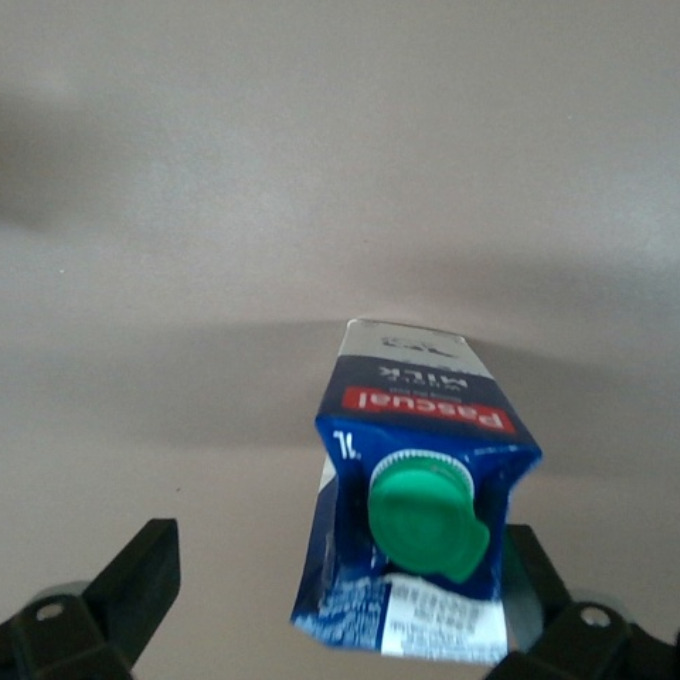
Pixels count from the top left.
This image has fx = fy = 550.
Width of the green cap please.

about 1.3 in

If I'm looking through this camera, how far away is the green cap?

about 6.2 in

